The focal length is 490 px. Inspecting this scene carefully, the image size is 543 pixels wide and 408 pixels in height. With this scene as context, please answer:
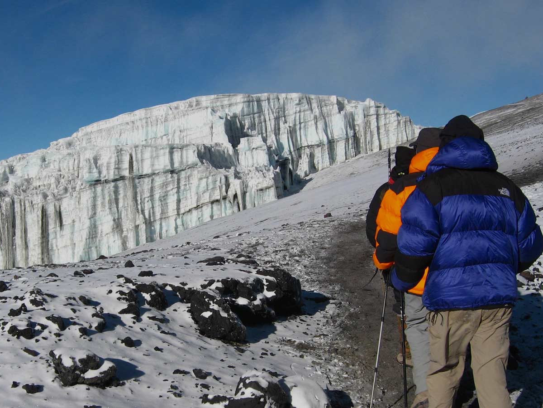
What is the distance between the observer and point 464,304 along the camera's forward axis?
375 centimetres

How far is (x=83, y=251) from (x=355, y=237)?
26437mm

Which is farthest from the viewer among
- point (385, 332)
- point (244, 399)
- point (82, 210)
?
point (82, 210)

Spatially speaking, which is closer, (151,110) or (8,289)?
(8,289)

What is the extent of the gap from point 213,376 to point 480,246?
130 inches

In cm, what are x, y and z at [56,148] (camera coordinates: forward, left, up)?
(4782, 2167, 559)

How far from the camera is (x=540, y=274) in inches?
351

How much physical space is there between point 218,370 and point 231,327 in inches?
46.7

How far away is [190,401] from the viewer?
16.2ft

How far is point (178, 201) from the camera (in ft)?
124

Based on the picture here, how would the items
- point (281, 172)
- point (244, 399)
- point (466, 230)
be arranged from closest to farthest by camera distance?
point (466, 230), point (244, 399), point (281, 172)

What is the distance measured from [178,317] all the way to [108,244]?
1207 inches

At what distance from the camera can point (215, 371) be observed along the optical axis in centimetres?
578

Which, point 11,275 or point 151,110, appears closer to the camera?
point 11,275

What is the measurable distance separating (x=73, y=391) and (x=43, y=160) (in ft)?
125

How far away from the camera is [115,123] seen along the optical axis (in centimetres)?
5326

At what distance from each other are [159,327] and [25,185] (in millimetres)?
34494

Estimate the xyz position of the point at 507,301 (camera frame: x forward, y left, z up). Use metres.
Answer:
(3.76, -1.71, -0.71)

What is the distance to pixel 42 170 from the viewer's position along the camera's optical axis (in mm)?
37170

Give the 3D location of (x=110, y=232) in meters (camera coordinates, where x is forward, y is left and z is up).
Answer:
(36.00, 12.12, -2.12)

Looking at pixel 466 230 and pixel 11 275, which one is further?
pixel 11 275

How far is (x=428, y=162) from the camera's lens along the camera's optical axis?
4.42 meters

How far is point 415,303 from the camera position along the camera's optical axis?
16.0 feet
